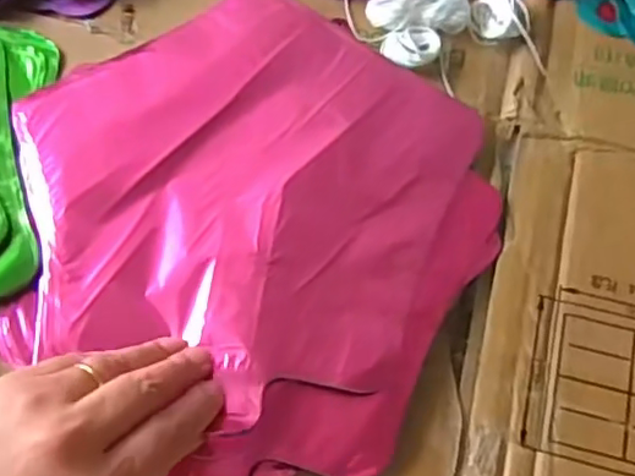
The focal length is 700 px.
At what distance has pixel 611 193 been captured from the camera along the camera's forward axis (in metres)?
0.374

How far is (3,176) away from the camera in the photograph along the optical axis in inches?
13.88

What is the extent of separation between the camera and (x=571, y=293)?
35.2 centimetres

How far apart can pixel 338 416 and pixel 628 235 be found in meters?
0.173

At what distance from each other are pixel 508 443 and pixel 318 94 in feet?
0.649

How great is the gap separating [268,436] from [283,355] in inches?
1.42

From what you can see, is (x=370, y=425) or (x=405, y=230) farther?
(x=405, y=230)

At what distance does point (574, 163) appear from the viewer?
382mm

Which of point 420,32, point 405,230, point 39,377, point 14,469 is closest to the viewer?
point 14,469

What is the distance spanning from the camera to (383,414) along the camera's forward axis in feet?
1.029

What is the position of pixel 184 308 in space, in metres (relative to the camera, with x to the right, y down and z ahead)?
(-0.063, 0.033, 0.323)

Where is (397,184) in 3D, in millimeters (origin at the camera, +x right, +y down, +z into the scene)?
(39, -27, 361)

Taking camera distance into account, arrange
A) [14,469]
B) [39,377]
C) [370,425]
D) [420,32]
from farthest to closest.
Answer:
[420,32] > [370,425] > [39,377] > [14,469]

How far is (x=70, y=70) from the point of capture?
0.391m

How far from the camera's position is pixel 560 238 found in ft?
1.192

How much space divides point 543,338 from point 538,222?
2.37 inches

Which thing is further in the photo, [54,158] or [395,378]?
[54,158]

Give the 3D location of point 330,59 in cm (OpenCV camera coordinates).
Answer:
(0.6, -9.8, 39.1)

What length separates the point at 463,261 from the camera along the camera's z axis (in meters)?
0.350

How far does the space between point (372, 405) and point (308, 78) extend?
178 millimetres

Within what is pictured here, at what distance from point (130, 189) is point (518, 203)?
19.8 centimetres

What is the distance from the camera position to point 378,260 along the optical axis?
341mm
